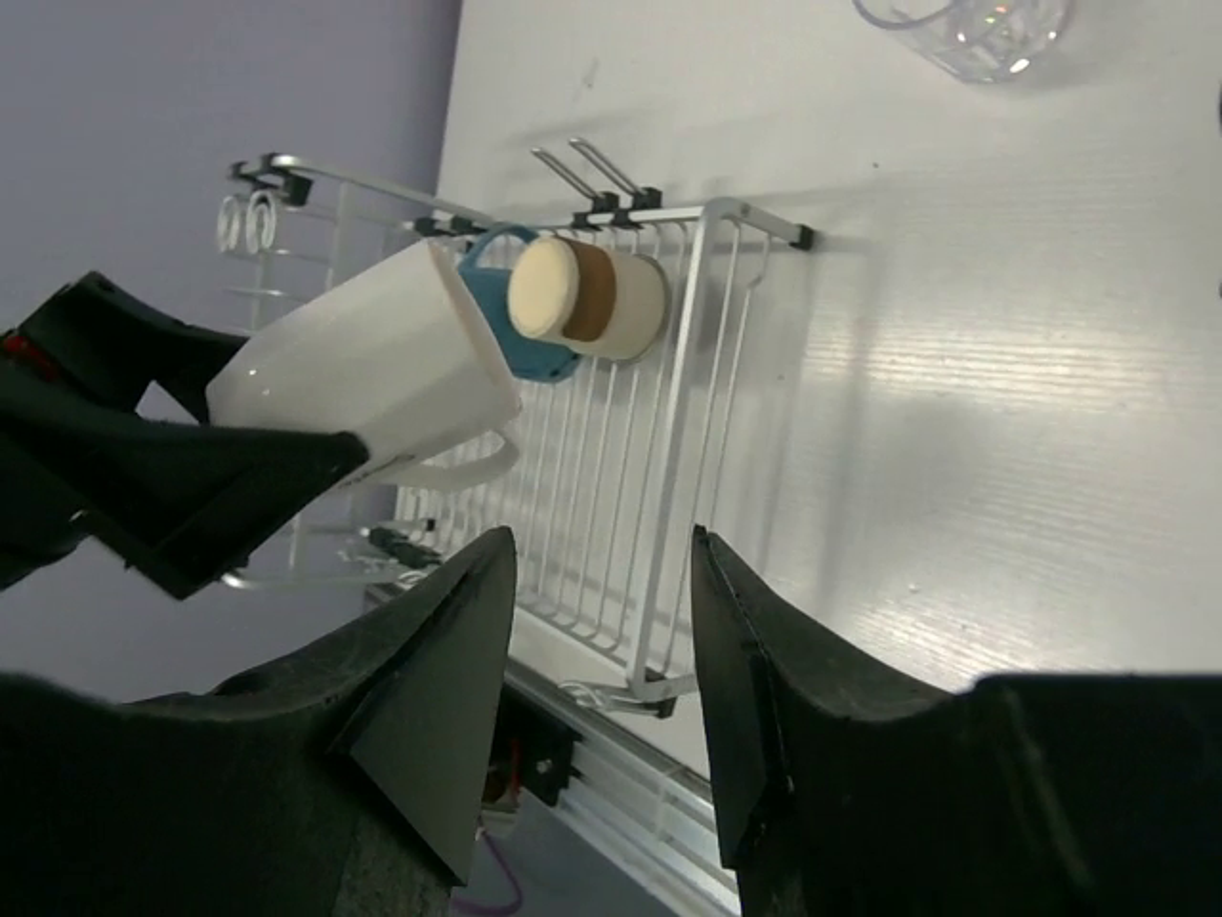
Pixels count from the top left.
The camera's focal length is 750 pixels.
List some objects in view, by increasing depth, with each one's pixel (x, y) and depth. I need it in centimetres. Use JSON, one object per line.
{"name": "blue mug", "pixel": [527, 360], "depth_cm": 54.3}
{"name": "white metal dish rack", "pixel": [606, 493], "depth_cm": 60.9}

